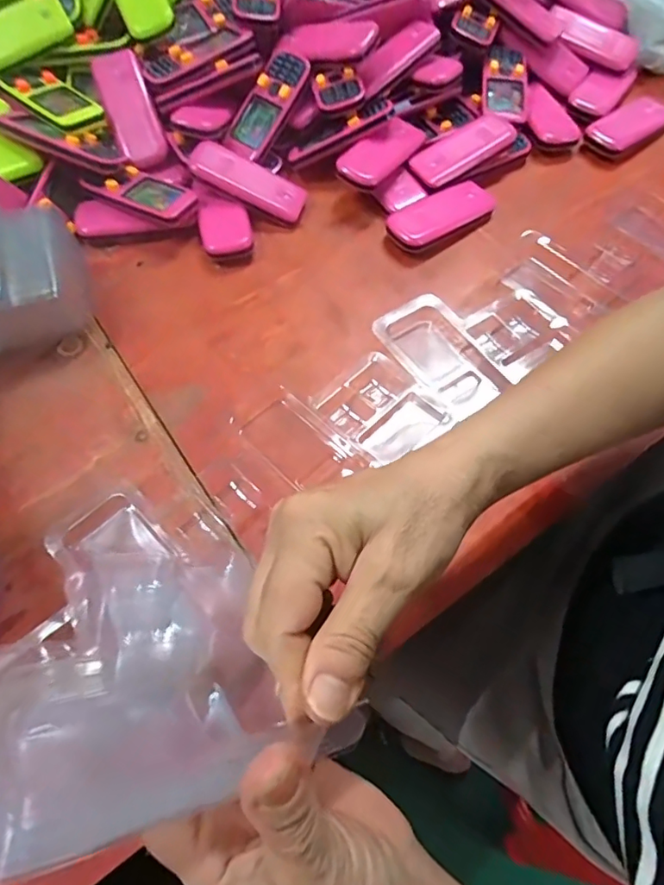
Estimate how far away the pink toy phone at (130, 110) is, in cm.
48.2
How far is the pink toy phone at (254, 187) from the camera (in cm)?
47.2
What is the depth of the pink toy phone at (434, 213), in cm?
47.8
